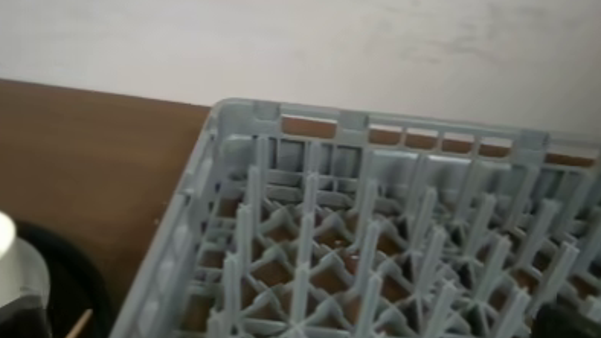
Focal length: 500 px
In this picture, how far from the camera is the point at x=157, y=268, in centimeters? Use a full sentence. The point at x=157, y=268 appears at a camera distance of 35.2 centimeters.
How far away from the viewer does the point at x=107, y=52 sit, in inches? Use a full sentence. The distance from the camera to the point at x=107, y=52 is 26.9 inches.
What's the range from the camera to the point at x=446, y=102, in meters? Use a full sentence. The camera sees the point at x=446, y=102 at a depth of 0.664 meters.
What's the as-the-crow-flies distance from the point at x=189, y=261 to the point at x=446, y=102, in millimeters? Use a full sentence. Measured in 3D, the distance from the point at x=189, y=261 to the point at x=446, y=102 is 408 millimeters.
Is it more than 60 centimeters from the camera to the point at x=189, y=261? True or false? false
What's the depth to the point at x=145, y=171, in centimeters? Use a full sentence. Seen from the camera, the point at x=145, y=171 lies at a depth of 58.5 centimeters.
